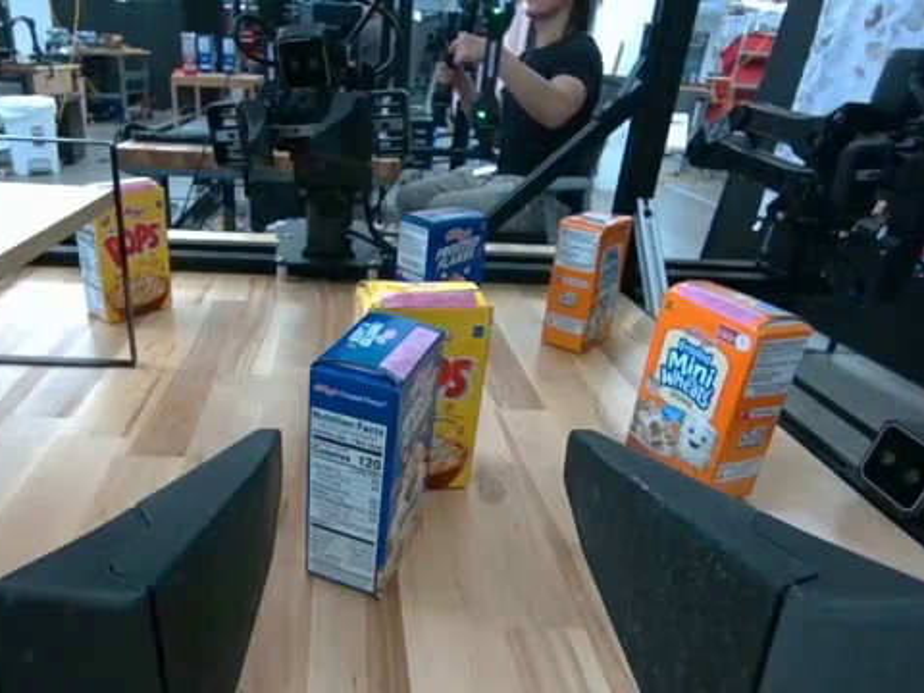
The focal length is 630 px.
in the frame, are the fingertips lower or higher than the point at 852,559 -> Higher.
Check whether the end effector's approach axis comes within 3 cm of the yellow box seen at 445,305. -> No.
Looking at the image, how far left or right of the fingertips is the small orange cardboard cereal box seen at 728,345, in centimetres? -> 19.0 cm right.
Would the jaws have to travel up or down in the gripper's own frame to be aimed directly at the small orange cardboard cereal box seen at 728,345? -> Down.
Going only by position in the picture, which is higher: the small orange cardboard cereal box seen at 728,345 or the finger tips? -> The small orange cardboard cereal box seen at 728,345.
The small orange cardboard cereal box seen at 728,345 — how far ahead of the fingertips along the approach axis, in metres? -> 0.237 m.
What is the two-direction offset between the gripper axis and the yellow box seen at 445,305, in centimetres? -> 2.8 cm right; 3.8 cm down.
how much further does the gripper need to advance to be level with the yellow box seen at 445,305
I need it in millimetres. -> 237 mm.
